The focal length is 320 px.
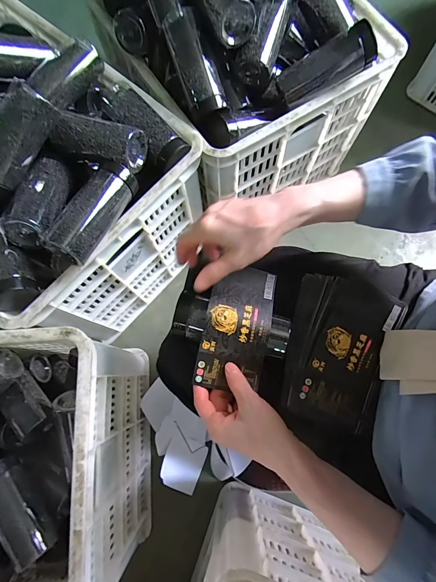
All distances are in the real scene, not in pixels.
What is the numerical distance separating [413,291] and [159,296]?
22.20 inches

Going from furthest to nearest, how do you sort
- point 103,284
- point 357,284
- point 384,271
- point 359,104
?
point 359,104 > point 103,284 > point 384,271 > point 357,284

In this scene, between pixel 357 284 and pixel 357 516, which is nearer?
pixel 357 516

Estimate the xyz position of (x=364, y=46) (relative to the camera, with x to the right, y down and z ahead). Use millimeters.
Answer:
(232, -387, 506)

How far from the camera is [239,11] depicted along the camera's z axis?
48.0 cm

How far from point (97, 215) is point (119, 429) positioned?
15.14 inches

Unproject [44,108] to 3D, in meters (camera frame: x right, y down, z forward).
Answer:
(-0.235, -0.247, 0.433)

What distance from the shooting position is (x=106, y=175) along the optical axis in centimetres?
45.9

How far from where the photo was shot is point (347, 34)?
52.4 centimetres

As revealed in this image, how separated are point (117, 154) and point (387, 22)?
54.0 centimetres

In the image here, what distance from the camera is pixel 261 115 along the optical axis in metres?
0.576

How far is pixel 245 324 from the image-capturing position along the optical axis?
414 mm

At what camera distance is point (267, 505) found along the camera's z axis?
643 millimetres

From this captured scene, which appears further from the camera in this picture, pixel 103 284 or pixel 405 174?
pixel 103 284

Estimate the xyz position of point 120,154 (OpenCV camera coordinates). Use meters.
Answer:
(-0.145, -0.202, 0.472)

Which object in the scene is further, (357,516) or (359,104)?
(359,104)

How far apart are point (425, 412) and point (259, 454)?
18.5 cm

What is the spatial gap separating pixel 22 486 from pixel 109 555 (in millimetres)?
174

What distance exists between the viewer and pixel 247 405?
36.1 cm

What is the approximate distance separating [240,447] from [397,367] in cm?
20.5

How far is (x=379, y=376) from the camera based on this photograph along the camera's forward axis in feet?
1.317

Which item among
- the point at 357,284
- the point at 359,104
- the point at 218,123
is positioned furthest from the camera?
the point at 359,104

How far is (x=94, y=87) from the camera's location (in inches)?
22.33
